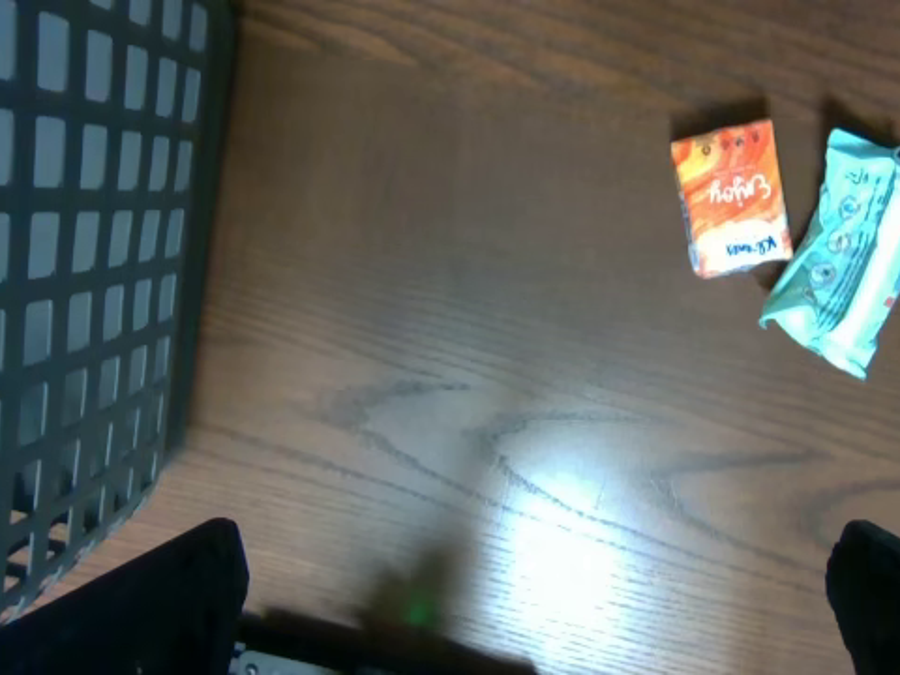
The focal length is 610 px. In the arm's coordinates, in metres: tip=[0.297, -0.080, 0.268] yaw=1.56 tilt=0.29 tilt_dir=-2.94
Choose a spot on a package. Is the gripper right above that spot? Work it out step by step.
Package: at (887, 195)
Where the gripper would land: (562, 315)
Error right in the picture ≈ 0.172 m
Error up in the picture ≈ 0.071 m
Picture right, in the arm's axes = (cos(yaw), sin(yaw)) = (cos(1.56), sin(1.56)) = (0.011, 1.000)
Picture up, in the arm's axes = (-sin(yaw), cos(yaw)) = (-1.000, 0.011)
Move = error right · picture right + error up · picture up = 0.172 · (0.011, 1.000) + 0.071 · (-1.000, 0.011) = (-0.069, 0.173) m
Target = tip + move = (0.297, -0.080) + (-0.069, 0.173) = (0.228, 0.093) m
Distance to move = √((-0.069)² + 0.173²) = 0.186 m
Lined up (within 0.02 m)? 0.186 ≥ 0.02, so no
